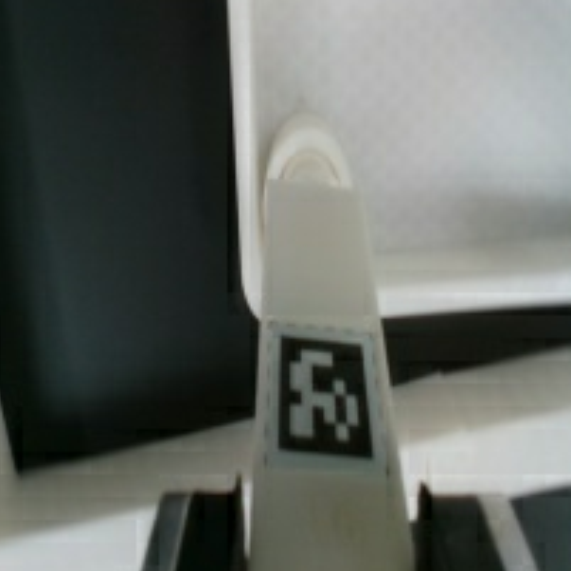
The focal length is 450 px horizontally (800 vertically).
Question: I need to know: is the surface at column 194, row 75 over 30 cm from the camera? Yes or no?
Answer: No.

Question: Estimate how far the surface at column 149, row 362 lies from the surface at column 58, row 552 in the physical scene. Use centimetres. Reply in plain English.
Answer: The distance from the surface at column 58, row 552 to the surface at column 149, row 362 is 5.6 cm.

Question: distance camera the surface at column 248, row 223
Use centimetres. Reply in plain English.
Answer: Measured from the camera, the surface at column 248, row 223 is 18.5 cm away.

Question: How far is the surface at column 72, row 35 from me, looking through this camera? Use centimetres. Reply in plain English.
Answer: The distance between the camera and the surface at column 72, row 35 comes out to 18.1 cm.

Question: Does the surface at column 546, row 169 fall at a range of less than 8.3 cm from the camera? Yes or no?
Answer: No.

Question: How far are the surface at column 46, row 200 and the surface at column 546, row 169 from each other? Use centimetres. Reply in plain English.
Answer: Going straight from the surface at column 46, row 200 to the surface at column 546, row 169 covers 21.2 cm.

